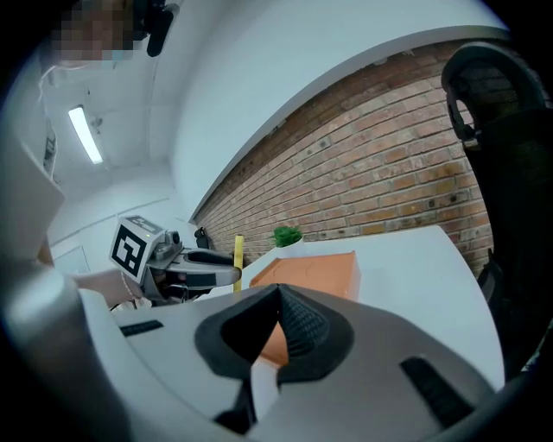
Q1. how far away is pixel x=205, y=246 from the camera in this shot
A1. about 84.7 in

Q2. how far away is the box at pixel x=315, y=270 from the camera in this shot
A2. about 11.3 in

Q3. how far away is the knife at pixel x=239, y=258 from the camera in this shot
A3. about 7.6 in

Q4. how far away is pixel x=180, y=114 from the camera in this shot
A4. about 53.5 in

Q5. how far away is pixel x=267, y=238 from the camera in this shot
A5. about 44.0 in

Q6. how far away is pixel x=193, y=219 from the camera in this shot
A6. about 103.5 in

